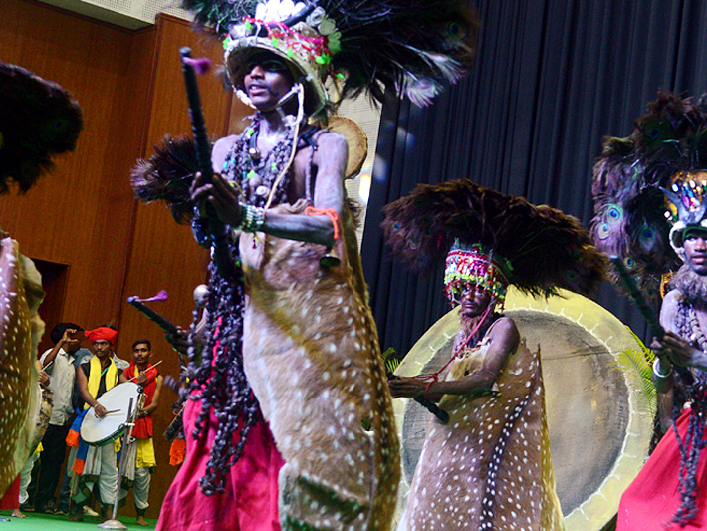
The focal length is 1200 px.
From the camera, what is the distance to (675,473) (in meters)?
4.53

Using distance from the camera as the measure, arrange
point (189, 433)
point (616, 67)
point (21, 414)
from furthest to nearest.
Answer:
point (616, 67), point (21, 414), point (189, 433)

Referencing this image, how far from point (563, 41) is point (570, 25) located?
0.18 meters

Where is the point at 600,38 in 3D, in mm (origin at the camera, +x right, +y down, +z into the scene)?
(2472, -2272, 12209)

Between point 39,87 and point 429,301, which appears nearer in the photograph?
point 39,87

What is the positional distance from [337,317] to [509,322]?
2963 mm

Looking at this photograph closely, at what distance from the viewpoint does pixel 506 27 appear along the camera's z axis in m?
13.2

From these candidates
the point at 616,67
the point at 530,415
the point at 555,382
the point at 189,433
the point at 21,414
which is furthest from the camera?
the point at 616,67

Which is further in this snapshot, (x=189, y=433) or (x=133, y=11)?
(x=133, y=11)

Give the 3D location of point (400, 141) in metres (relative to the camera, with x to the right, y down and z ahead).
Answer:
(0.54, -1.41, 13.84)

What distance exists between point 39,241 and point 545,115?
5721 millimetres

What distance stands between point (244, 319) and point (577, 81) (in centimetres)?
946

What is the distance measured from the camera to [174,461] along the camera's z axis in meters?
10.8

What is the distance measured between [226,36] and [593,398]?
21.7 ft

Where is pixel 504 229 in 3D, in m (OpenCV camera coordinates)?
(0.78, -0.19, 6.28)

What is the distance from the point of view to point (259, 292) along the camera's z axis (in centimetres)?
339

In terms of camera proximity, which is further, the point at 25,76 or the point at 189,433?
the point at 25,76

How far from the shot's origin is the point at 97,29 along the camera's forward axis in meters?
13.8

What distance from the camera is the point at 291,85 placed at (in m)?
3.67

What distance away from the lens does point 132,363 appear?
37.8 feet

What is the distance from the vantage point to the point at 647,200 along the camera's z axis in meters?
5.02

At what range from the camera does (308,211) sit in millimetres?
3373

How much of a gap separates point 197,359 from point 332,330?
496mm
